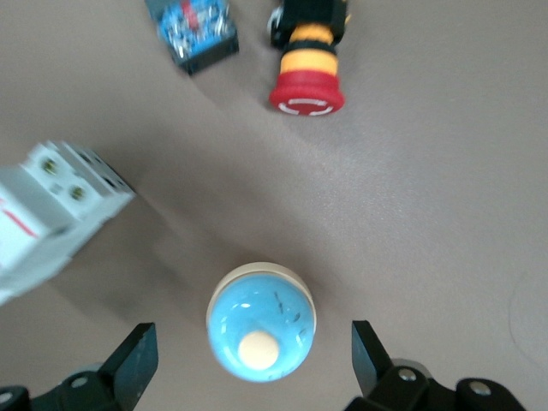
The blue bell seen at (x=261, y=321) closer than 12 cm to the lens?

no

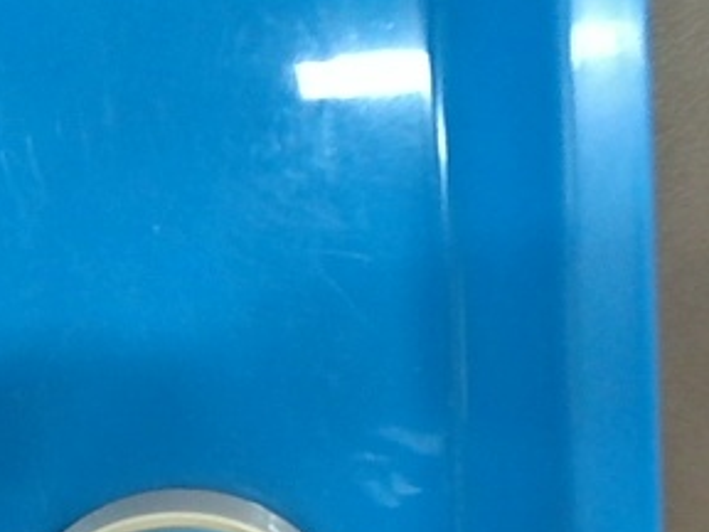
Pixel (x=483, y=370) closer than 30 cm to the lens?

yes

